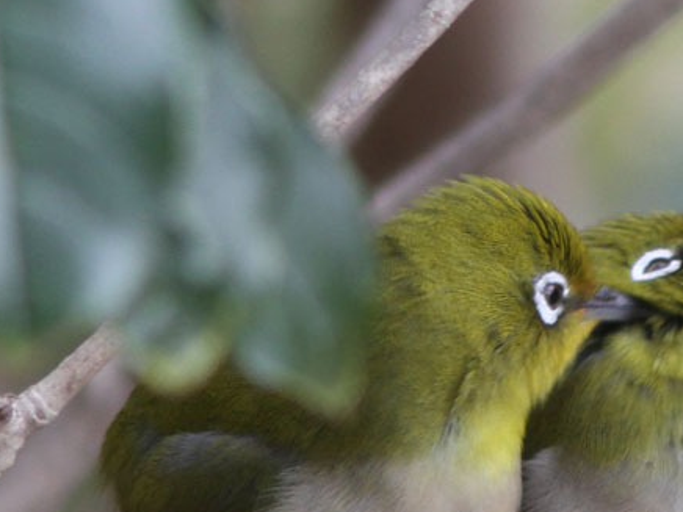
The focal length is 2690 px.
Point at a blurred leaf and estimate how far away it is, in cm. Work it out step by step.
Position in the image: (259, 246)
Edges: (215, 19), (271, 384)
Apparent size = sqrt((271 - 215)^2 + (384 - 19)^2) = 369 px
Physical size: about 4.6 cm
Depth = focal length * physical size / apparent size = 2690 * 4.6 / 369 = 33.5 cm
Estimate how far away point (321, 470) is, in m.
0.504
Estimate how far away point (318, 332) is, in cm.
33.4
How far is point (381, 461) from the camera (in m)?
0.496
